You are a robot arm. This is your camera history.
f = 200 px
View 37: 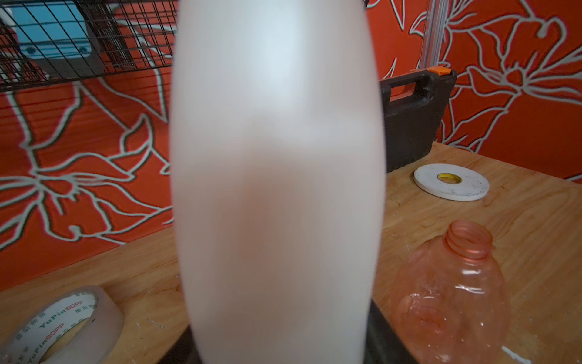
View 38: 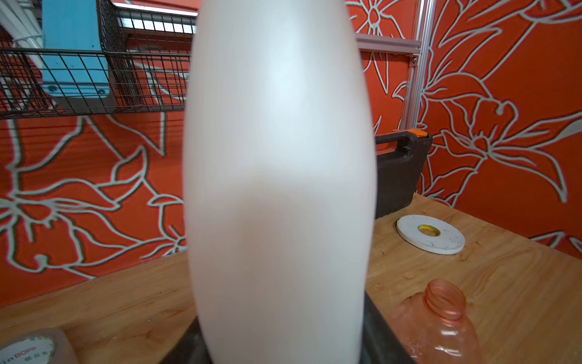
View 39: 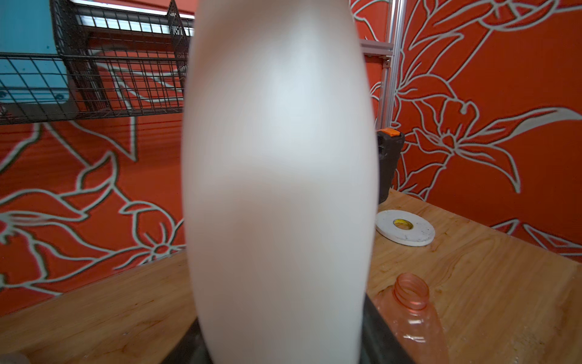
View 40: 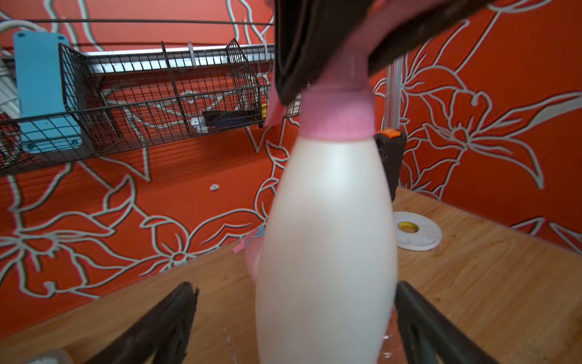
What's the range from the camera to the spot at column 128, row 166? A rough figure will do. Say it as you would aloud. Forty centimetres
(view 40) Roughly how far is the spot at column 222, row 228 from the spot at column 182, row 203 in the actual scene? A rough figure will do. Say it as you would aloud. Eleven centimetres
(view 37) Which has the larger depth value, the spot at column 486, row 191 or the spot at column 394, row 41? The spot at column 394, row 41
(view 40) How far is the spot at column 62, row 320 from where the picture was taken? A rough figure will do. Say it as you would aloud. Thirty-six centimetres
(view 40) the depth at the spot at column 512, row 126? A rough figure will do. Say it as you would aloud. Forty-four centimetres
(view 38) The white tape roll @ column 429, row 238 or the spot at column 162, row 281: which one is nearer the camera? The spot at column 162, row 281
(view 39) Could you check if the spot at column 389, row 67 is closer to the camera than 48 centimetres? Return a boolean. False
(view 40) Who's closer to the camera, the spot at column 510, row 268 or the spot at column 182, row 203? The spot at column 510, row 268
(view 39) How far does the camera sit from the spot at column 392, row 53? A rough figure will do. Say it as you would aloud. Sixty-three centimetres
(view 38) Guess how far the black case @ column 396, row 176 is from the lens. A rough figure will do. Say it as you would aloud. Forty-five centimetres
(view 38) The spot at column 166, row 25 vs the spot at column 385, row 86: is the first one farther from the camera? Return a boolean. False
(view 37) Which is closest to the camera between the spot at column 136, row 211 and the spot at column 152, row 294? The spot at column 152, row 294
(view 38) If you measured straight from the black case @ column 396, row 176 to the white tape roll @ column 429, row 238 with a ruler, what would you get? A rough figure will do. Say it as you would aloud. Thirteen centimetres
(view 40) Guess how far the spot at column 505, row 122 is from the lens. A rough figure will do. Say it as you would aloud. Forty-five centimetres
